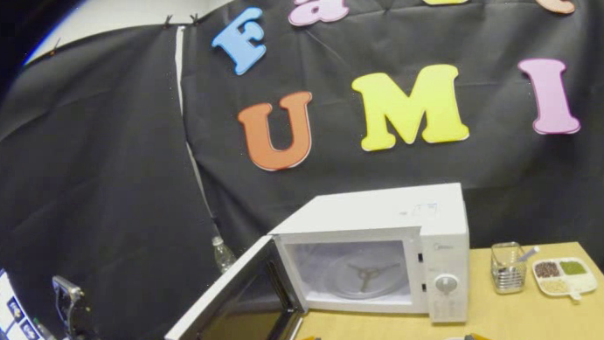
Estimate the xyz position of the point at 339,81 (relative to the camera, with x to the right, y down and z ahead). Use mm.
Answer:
(115, -371, 984)

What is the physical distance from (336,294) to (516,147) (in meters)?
0.74

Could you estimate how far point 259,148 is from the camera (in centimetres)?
112.9

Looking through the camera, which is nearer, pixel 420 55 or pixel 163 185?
pixel 420 55

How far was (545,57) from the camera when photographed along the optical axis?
1.966ft

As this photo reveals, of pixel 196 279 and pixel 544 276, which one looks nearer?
pixel 544 276

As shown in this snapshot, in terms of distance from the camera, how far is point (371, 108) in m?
0.95

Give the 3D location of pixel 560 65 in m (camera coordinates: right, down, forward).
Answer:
(0.767, -0.480, 0.569)

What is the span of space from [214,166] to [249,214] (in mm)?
288

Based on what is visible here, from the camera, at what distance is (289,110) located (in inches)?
41.40

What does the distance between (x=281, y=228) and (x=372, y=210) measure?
210 millimetres

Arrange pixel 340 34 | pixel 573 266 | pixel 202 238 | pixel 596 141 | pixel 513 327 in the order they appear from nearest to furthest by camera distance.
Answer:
pixel 513 327 → pixel 573 266 → pixel 596 141 → pixel 340 34 → pixel 202 238

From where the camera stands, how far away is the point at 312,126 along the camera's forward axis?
3.370 ft

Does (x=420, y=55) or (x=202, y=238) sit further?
(x=202, y=238)

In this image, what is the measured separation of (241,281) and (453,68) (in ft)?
3.03

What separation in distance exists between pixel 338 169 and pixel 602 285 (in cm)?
93.9

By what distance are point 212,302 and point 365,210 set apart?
385 mm

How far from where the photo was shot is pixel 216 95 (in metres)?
1.19

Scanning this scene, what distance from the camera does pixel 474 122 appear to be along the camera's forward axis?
2.558 ft

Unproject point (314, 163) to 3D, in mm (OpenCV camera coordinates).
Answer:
(44, -29, 1052)

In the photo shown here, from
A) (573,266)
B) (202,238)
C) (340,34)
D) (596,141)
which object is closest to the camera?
(573,266)

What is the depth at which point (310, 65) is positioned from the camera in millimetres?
1000

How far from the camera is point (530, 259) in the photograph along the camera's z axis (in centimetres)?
54.3
